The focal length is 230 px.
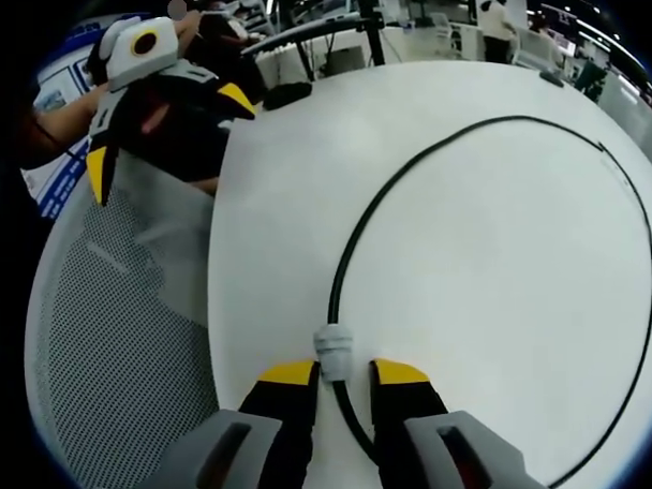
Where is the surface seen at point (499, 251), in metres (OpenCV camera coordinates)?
(0.127, 0.004, 0.132)

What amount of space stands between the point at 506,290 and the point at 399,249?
8.5cm

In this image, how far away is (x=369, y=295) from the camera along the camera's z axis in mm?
144

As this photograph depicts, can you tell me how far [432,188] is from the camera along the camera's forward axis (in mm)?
177

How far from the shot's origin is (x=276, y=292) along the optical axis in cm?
16.4

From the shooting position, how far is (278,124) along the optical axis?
323 millimetres

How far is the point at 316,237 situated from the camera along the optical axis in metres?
0.18

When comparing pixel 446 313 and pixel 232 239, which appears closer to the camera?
pixel 446 313

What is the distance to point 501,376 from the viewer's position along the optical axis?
89 millimetres

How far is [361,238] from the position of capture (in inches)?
6.65

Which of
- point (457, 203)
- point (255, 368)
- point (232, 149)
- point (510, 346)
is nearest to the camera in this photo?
point (510, 346)

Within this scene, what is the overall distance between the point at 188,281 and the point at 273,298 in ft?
0.38

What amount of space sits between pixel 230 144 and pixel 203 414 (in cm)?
38.6

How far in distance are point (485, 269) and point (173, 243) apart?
0.29 m

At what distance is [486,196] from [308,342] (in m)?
0.18

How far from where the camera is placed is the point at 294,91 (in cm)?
36.1

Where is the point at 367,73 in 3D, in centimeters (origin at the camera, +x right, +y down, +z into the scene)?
(8.6, -37.7, 38.9)

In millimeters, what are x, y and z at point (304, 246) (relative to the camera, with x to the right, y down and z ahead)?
(-17, 1, 180)

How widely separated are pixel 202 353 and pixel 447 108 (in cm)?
42.0

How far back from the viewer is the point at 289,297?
0.523 ft

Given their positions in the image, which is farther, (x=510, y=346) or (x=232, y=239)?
(x=232, y=239)

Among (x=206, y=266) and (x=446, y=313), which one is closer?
(x=446, y=313)

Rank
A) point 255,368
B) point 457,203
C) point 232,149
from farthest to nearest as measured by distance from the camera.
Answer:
point 232,149 → point 457,203 → point 255,368
